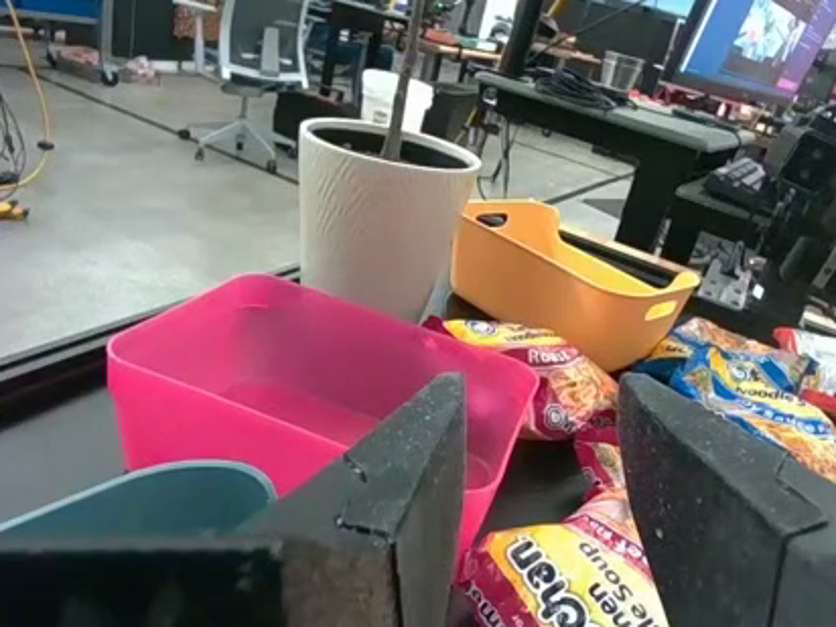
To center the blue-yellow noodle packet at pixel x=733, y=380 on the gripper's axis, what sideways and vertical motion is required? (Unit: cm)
Right: 17 cm, then down: 17 cm
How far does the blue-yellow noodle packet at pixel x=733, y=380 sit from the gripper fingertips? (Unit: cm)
41 cm
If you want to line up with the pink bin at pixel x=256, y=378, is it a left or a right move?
Left
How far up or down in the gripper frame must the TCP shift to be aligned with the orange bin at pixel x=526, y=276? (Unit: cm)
Down: 12 cm
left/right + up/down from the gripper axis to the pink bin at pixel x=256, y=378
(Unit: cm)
Left: 15 cm, then down: 13 cm
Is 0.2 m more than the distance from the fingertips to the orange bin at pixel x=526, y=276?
No
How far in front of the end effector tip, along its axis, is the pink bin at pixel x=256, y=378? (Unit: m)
0.26 m
